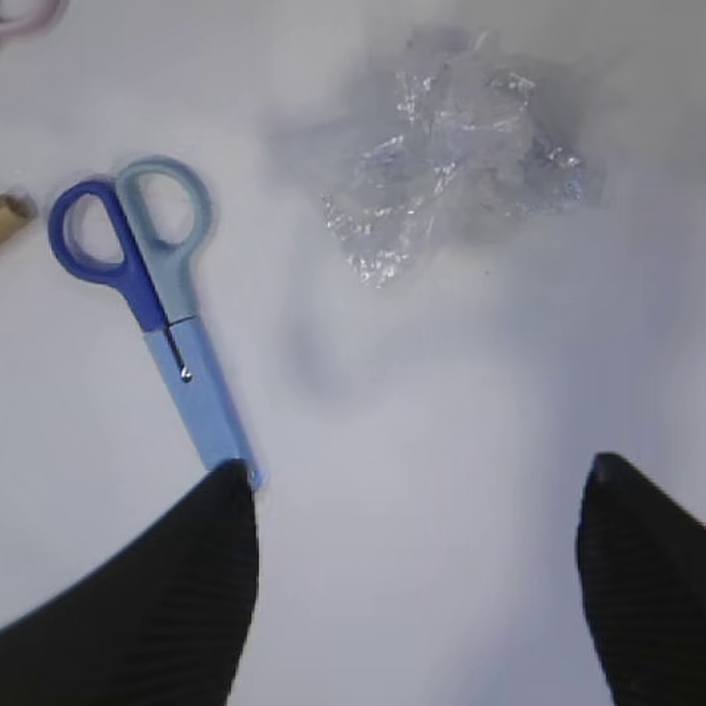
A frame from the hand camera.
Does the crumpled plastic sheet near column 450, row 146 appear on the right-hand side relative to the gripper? Yep
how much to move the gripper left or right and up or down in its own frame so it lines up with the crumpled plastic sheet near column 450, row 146 Right by 1.5 centimeters, up by 2.7 centimeters
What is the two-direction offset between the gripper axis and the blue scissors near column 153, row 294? Left by 8.8 centimeters, down by 2.1 centimeters
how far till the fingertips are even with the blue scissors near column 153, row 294 Approximately 13.5 centimeters
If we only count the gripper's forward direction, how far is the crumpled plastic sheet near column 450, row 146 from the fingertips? Approximately 15.0 centimeters
